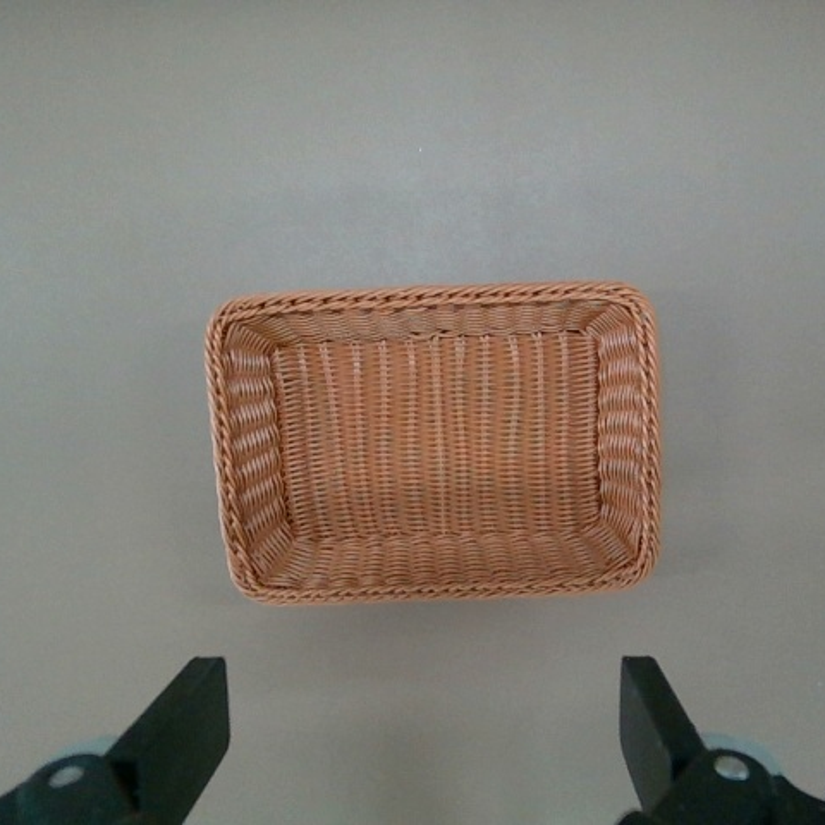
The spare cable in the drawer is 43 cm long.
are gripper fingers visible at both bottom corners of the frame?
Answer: Yes, one on each side.
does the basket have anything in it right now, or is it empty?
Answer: The basket is empty.
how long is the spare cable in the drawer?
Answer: 43 cm
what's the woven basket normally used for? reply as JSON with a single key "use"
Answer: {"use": "holding or storing items"}
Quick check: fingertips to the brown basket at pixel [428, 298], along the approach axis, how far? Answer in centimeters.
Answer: Roughly 34.8 centimetres.
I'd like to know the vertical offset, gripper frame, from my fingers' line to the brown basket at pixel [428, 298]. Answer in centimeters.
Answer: Up 12.4 centimetres.
